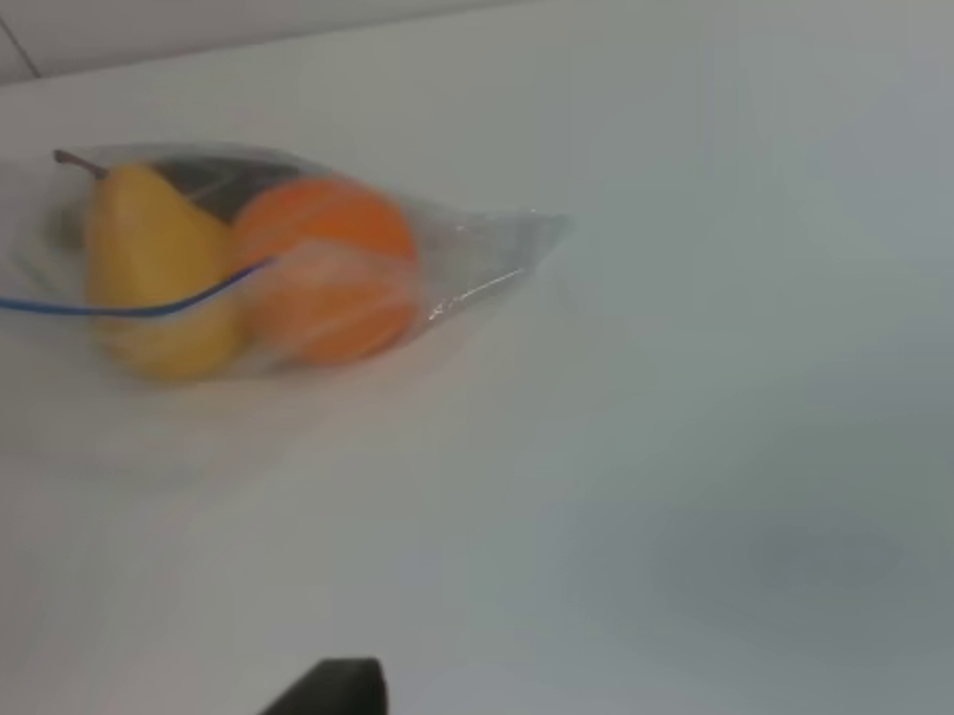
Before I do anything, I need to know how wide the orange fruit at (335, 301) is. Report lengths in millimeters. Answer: 64 millimeters
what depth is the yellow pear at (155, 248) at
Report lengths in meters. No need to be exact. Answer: 0.51 meters
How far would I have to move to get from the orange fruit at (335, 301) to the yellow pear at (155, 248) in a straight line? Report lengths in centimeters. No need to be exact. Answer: 7 centimeters
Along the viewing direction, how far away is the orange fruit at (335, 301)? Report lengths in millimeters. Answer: 512 millimeters
